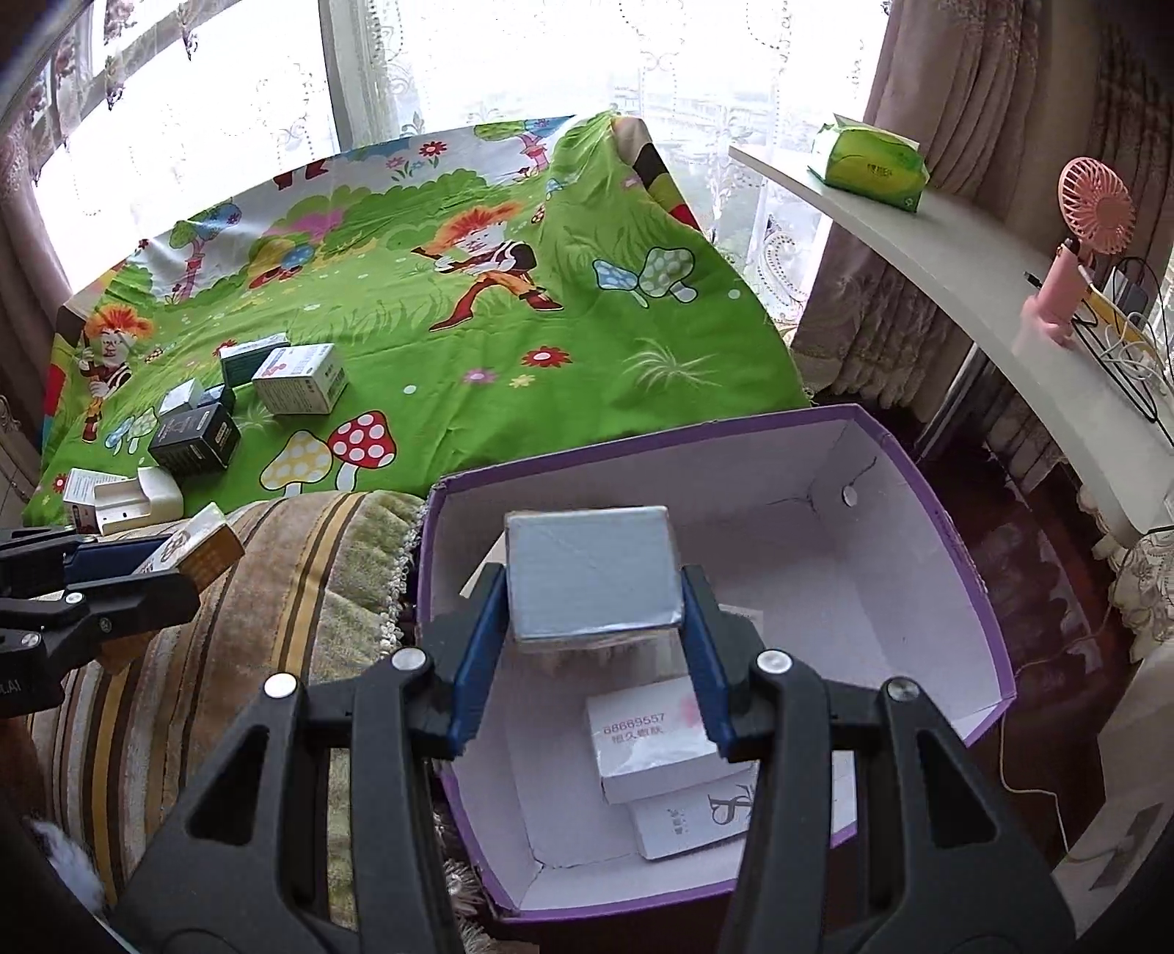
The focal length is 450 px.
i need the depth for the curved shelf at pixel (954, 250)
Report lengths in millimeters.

329 mm

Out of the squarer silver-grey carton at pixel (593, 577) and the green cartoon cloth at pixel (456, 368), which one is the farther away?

The green cartoon cloth

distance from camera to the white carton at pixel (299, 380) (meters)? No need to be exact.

0.28 m

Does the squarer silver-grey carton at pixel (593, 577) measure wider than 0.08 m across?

No

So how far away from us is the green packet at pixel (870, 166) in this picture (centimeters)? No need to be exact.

37 cm

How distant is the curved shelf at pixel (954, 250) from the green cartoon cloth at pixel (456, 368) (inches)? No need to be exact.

20 in

